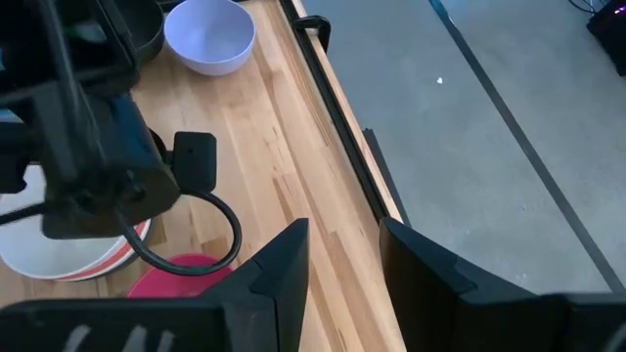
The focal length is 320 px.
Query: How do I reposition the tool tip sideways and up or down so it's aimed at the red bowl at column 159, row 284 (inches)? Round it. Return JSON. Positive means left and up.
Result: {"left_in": 8, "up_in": -8}
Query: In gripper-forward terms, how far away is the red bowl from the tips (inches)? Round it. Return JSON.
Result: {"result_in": 9}
